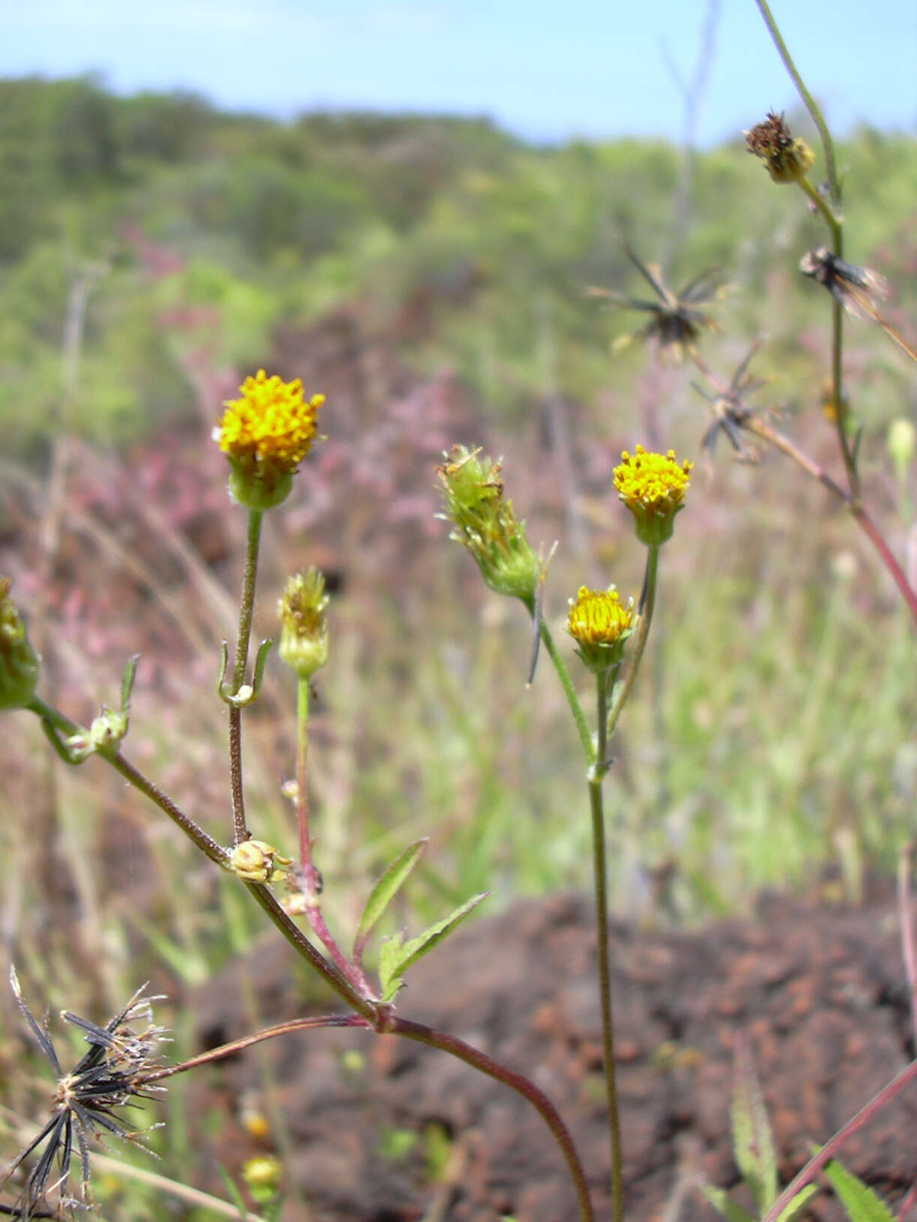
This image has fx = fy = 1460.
(1) Compute the depth of the serrated leaf at (752,1133) in camera coordinates. Roughly is fine. Answer in a sentence.
Solution: Relative to the camera, the serrated leaf at (752,1133) sits at a depth of 13 cm.
(2) What is the length of the thin green stem at (222,860) at its widest or tallest, whichever is longer? Roughly is fine. Answer in a sentence.
Solution: Lengthwise, the thin green stem at (222,860) comes in at around 3 cm.
(3) I'd like the distance from the camera to the yellow disc floret at (267,436). Roughly is fine. Answer in a sentence.
Solution: The yellow disc floret at (267,436) sits 11 cm from the camera.
